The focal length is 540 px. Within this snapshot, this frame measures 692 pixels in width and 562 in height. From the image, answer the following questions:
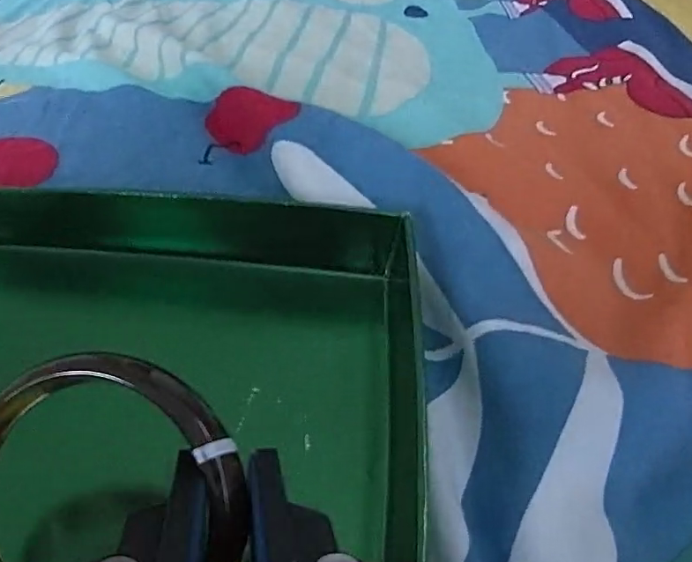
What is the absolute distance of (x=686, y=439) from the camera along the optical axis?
0.150 m

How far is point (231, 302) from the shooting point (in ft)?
0.637

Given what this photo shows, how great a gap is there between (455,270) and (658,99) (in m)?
0.219

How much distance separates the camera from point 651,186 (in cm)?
23.7

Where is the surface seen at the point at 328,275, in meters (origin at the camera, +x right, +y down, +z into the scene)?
(-0.007, -0.002, 0.207)

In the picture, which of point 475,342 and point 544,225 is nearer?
point 475,342

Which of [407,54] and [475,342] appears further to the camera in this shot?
[407,54]

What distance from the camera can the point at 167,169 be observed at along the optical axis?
238mm

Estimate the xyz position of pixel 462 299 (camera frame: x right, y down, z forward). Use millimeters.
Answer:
(40, 6, 180)

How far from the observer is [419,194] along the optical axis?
213 millimetres

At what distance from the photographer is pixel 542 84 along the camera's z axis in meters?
0.343

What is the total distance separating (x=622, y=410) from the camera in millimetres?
154

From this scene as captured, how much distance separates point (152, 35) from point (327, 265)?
0.268m

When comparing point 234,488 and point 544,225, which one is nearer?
point 234,488

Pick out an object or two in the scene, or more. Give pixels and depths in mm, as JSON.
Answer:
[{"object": "shallow green box", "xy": [405, 292], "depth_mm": 175}]

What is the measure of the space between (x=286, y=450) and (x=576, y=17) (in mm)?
431

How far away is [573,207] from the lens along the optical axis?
0.237 meters

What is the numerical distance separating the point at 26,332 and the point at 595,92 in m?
0.349
